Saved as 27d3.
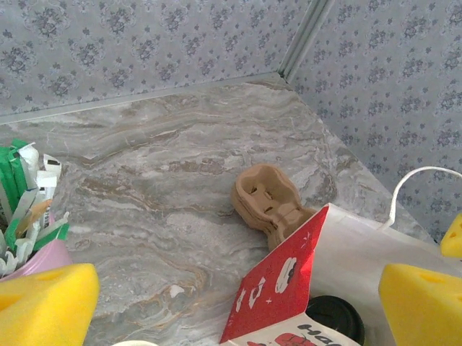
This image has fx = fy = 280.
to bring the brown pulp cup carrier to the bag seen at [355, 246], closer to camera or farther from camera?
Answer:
Closer.
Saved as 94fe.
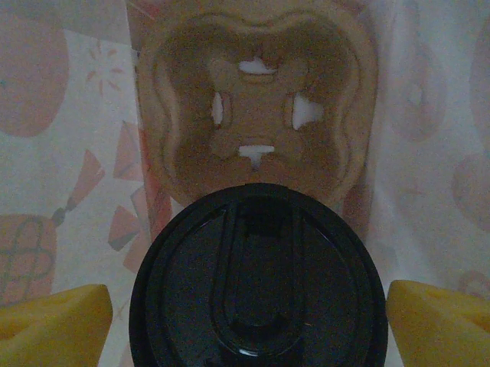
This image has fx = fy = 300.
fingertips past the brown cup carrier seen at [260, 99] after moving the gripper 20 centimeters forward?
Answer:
Yes.
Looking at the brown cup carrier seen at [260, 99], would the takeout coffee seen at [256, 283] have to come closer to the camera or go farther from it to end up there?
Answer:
Farther.
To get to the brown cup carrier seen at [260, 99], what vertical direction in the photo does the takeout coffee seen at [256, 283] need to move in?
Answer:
Up.
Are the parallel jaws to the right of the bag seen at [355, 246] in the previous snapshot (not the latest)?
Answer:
No.
